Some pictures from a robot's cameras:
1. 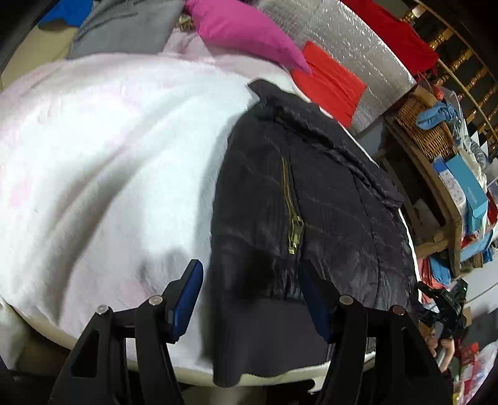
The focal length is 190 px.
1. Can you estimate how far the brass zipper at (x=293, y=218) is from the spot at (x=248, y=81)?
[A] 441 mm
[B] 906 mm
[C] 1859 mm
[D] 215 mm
[A]
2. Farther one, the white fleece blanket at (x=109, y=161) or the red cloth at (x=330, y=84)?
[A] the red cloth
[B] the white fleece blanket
[A]
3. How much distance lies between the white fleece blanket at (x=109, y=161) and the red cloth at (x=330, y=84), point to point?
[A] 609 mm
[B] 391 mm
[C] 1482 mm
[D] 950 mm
[D]
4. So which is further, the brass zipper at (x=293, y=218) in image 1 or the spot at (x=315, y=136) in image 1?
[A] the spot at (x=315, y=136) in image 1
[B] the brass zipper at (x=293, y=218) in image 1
[A]
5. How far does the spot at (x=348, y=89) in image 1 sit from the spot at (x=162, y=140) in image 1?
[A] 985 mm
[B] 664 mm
[A]
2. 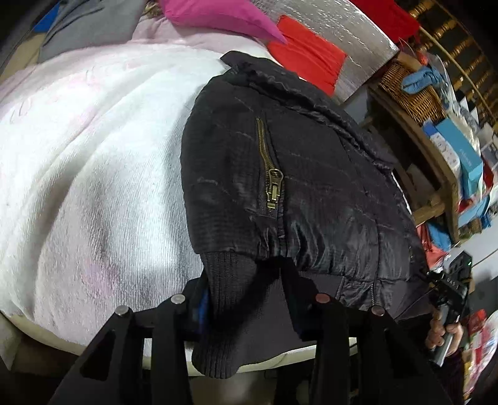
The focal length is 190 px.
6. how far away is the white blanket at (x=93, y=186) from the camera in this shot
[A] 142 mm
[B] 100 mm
[B]
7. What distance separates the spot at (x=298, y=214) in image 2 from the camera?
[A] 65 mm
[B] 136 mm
[B]
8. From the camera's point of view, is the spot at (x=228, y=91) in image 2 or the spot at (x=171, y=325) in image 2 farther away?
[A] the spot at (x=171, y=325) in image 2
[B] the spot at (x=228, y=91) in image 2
[B]
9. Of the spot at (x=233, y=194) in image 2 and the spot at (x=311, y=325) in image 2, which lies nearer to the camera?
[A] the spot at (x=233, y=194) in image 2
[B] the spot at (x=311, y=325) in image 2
[B]
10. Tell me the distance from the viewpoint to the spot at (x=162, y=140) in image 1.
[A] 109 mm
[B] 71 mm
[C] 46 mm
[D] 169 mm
[D]
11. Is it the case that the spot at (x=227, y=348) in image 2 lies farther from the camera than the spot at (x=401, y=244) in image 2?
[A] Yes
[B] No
[B]
